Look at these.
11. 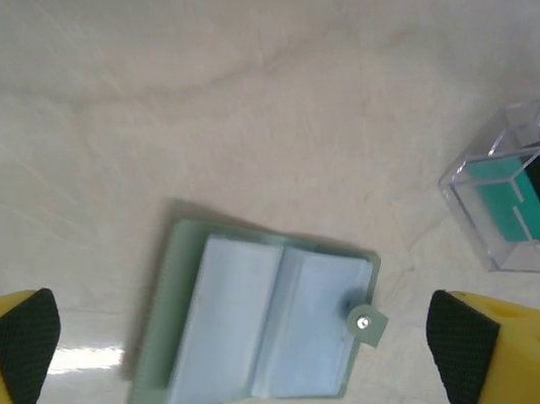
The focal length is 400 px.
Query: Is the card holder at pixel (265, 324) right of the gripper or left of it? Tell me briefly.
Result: Right!
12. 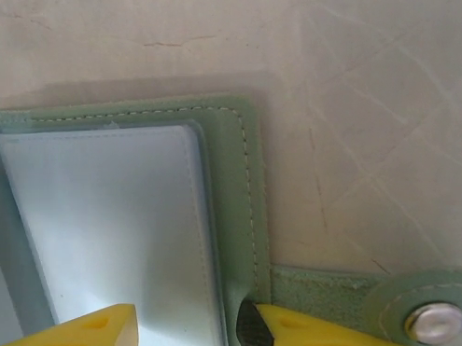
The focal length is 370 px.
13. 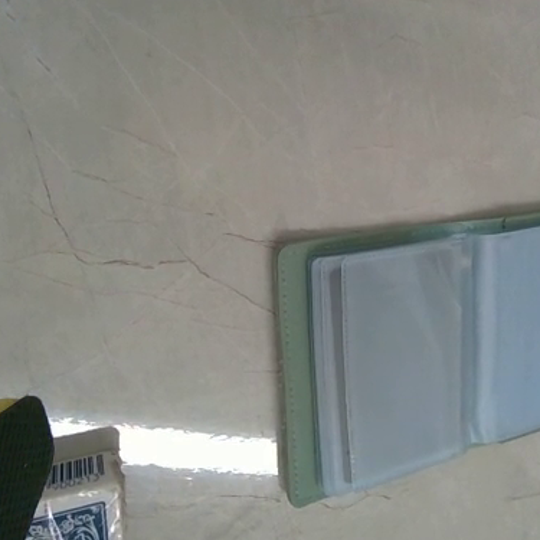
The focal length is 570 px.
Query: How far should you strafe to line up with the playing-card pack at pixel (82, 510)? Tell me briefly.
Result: Maybe 3 in to the left.
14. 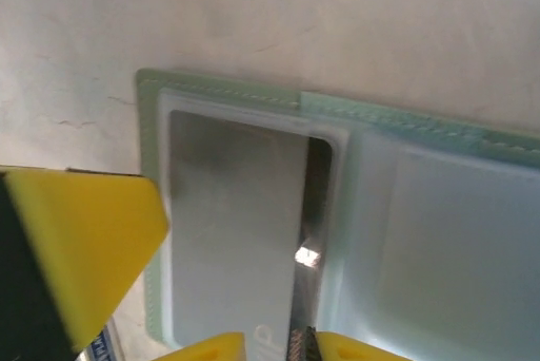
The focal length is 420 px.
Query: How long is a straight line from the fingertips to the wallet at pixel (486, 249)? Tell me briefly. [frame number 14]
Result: Distance is 2 in.
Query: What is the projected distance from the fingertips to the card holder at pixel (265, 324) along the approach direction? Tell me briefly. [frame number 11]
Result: About 4 in, forward only.
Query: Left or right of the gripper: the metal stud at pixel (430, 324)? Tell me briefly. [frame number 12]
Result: Hmm, right.
